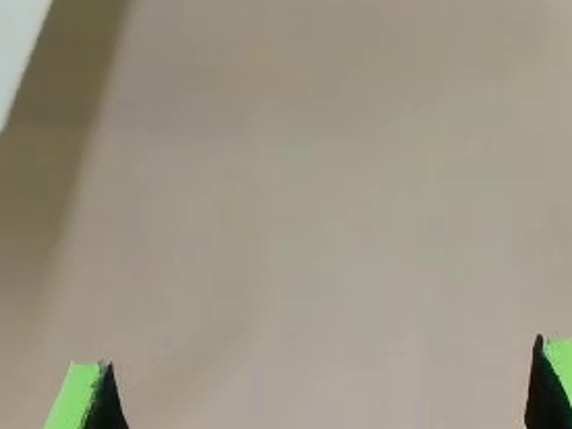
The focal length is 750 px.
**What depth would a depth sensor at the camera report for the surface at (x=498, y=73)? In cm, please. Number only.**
56.1

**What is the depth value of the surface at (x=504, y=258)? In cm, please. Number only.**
49.3

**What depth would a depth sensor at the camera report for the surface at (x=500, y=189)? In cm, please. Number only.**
51.6

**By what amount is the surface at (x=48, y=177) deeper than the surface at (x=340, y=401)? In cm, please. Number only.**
8.8

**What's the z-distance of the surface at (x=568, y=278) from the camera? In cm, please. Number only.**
48.2

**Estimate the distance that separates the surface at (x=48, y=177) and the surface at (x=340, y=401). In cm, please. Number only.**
27.1

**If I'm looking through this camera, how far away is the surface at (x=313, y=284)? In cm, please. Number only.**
49.4

